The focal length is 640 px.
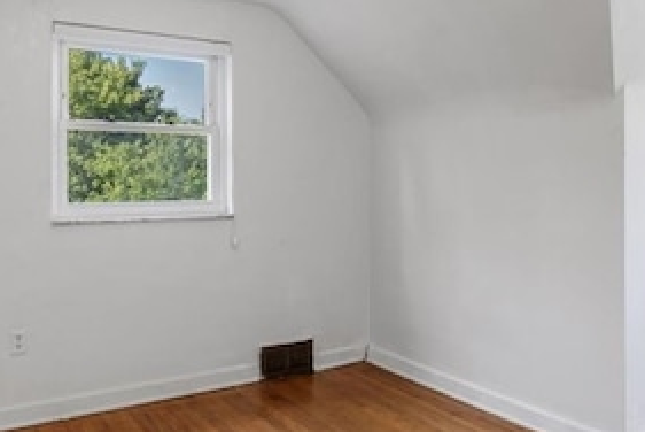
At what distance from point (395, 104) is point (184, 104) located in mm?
1280

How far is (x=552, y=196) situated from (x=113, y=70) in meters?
2.45

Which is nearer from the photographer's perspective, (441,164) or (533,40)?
(533,40)

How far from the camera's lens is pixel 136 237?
3.63 meters

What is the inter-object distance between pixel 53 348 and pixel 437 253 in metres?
2.13

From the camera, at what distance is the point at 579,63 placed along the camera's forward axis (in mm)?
2722

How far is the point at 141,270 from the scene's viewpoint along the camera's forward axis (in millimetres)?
3635

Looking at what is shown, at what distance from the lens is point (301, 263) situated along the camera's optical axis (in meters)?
4.13

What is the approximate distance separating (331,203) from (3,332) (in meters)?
1.98

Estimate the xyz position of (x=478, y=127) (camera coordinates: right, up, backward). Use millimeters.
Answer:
(867, 490, -3468)

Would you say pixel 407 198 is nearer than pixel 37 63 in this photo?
No

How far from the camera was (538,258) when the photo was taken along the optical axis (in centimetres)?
315

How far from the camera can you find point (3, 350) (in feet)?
10.9

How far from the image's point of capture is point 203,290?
3807mm

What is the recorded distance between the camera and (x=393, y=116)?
4072 millimetres

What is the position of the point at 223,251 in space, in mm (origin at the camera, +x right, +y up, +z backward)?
(-569, -203, -3864)

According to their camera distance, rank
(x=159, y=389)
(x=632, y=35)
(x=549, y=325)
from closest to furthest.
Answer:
(x=632, y=35) < (x=549, y=325) < (x=159, y=389)

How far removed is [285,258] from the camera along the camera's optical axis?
13.3 feet

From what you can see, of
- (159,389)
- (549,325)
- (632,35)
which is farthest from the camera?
(159,389)

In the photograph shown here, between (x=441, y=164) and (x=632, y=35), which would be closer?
(x=632, y=35)

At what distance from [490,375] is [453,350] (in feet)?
0.98

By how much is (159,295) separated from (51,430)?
0.83 metres

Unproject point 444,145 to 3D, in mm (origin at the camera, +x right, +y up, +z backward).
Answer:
(723, 415, -3714)
